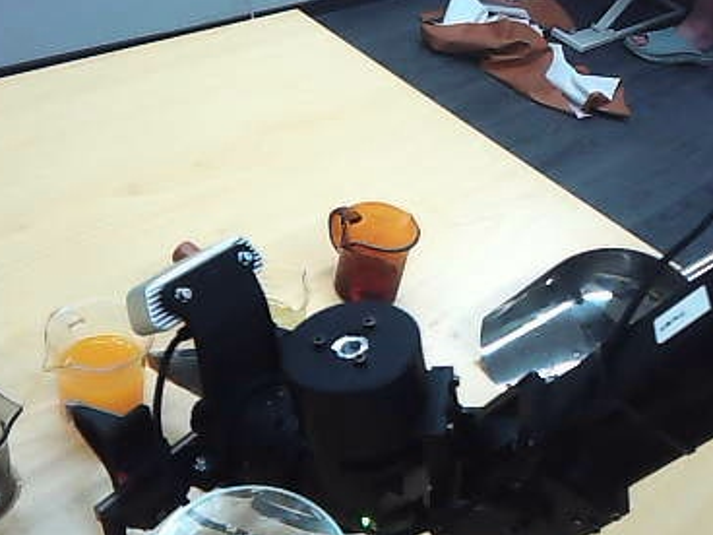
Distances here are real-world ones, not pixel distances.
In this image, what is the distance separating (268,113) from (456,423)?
535 millimetres

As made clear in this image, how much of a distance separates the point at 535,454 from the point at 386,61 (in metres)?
2.522

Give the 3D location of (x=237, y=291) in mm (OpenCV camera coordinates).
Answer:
(-59, 12, 438)

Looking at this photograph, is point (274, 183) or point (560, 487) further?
point (274, 183)

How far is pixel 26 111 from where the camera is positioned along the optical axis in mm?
784

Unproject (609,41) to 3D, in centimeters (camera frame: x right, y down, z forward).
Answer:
(89.8, -80.0, 313.7)

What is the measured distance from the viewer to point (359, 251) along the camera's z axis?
24.88 inches

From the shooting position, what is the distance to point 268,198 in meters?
0.751

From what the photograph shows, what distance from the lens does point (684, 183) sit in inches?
97.17

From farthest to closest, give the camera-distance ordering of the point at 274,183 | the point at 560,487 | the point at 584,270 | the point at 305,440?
the point at 274,183, the point at 584,270, the point at 305,440, the point at 560,487

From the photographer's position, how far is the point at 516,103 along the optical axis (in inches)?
104.62

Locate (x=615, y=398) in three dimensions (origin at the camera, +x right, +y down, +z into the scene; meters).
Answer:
(0.097, 0.049, 0.324)

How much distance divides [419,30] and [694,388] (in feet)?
9.176

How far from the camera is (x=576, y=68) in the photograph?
2879 mm

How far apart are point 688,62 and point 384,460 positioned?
10.079 feet

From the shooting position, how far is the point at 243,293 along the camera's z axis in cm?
44.0

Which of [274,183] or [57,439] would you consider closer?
[57,439]

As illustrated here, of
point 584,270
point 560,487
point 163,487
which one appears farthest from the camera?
point 584,270

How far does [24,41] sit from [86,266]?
5.614ft

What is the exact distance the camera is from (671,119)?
108.34 inches

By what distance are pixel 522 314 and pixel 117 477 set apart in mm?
329

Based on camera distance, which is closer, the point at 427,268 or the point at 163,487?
the point at 163,487

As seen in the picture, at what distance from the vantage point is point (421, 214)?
771 mm
